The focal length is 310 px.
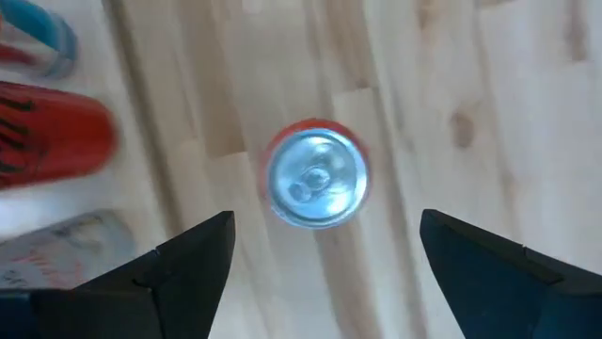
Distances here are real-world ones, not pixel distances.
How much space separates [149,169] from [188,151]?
0.156 feet

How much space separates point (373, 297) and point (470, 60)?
0.230 meters

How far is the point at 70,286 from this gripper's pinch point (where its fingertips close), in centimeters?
17.1

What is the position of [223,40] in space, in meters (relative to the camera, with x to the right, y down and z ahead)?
(-0.071, -0.118, 0.271)

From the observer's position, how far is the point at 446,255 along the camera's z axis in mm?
91

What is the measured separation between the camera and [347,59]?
0.265 meters

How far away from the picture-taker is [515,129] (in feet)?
0.859

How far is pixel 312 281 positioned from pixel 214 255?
0.738ft

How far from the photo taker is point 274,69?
0.889ft

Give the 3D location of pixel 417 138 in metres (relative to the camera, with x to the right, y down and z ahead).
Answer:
(0.101, -0.029, 0.270)

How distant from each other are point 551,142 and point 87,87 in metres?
0.390

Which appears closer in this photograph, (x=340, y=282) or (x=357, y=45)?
(x=357, y=45)

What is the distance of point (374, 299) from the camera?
0.292m

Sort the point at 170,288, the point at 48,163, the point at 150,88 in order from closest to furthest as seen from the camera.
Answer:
the point at 170,288 < the point at 48,163 < the point at 150,88

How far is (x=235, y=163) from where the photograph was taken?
0.935ft

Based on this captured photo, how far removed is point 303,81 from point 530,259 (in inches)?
9.11

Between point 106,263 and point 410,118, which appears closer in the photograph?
point 106,263

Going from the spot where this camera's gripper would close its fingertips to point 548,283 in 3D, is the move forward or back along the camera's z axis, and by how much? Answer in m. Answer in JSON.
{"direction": "back", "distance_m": 0.051}

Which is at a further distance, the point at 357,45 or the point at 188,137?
the point at 188,137

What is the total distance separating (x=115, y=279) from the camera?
0.061 meters

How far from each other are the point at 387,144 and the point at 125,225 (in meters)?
0.234

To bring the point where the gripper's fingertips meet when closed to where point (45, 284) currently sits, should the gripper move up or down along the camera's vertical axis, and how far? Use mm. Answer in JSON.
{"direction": "down", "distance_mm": 42}

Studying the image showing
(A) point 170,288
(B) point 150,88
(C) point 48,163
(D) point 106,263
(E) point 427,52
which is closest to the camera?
(A) point 170,288

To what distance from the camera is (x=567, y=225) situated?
0.269m

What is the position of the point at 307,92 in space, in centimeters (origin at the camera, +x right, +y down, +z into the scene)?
(0.4, -7.1, 27.2)

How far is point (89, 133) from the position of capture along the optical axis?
8.17 inches

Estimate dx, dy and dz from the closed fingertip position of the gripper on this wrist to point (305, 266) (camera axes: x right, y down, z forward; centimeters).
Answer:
(-0.8, 7.1, 18.3)
